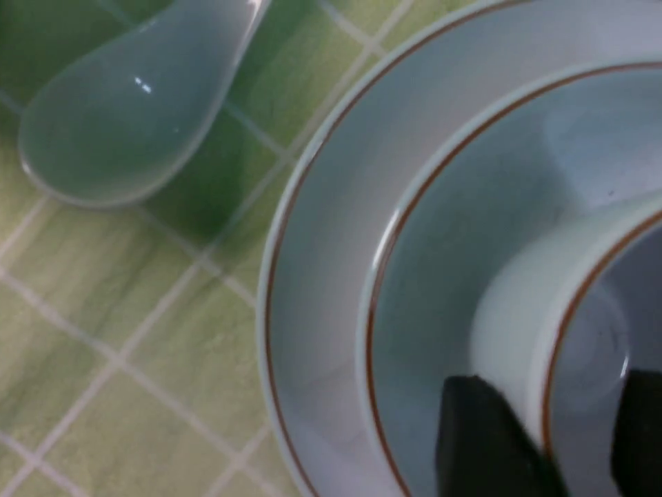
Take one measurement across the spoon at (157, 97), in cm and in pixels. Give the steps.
True size ≈ 3.7 cm
Edge pixels: (108, 42), (199, 143)
Size in pixels = sqrt((199 - 108)^2 + (143 - 42)^2) = 136 px
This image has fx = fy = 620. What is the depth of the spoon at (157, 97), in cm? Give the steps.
Depth = focal length * true size / size in pixels = 620 * 3.7 / 136 = 16.9 cm
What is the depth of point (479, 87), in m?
0.170
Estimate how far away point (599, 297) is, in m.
0.153
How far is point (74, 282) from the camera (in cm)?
18.4
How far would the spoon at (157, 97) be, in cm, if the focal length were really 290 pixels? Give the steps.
Depth = focal length * true size / size in pixels = 290 * 3.7 / 136 = 7.9 cm
